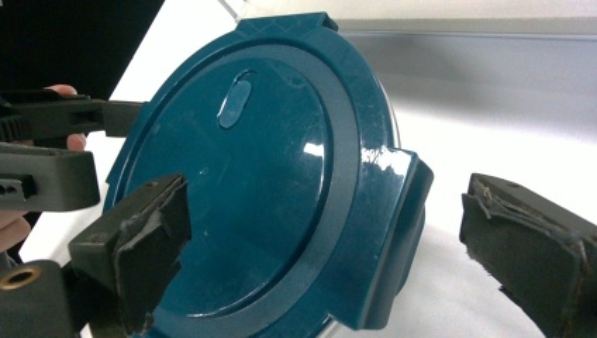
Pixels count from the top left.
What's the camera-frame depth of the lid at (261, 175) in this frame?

About 106 mm from the camera.

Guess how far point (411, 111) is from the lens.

Roughly 162 mm.

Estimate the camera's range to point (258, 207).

Point (258, 207) sits about 102 mm away.

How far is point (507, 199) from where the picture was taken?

It's 71 mm away.

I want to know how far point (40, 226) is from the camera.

Maybe 328 mm.

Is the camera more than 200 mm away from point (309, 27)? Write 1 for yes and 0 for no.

0

